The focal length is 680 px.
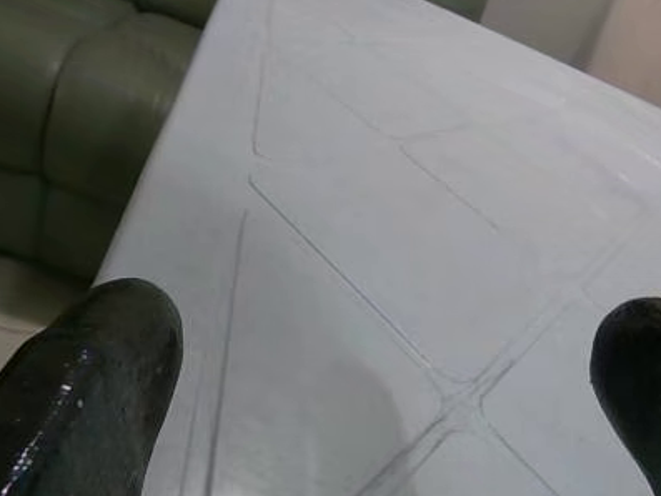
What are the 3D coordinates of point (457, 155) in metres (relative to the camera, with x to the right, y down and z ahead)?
(0.067, -0.048, 0.352)

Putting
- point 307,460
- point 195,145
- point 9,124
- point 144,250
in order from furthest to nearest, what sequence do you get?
point 9,124, point 195,145, point 144,250, point 307,460

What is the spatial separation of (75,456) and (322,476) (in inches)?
3.34

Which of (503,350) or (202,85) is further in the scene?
(202,85)

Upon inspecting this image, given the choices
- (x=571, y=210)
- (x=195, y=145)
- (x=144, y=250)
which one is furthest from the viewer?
(x=571, y=210)

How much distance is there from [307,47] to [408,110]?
0.074m

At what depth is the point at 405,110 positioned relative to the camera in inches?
14.94

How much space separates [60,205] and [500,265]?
820 millimetres

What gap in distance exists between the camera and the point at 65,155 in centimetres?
89.5

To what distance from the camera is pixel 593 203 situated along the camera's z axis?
0.378 metres

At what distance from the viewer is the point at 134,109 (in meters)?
0.887

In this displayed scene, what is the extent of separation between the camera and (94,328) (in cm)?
7.9

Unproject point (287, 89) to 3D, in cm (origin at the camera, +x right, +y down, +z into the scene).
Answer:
(-2.0, -7.7, 32.8)

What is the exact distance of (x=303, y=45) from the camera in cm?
40.3

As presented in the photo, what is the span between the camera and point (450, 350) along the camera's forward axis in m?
0.200

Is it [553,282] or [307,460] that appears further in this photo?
[553,282]

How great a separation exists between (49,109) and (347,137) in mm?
685

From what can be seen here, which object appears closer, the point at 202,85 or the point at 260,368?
the point at 260,368

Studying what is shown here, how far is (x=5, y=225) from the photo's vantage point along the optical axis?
979 mm

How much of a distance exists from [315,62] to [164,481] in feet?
0.978

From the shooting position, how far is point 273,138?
273 mm

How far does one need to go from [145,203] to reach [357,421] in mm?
92

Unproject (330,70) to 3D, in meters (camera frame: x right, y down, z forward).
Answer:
(0.001, -0.100, 0.384)
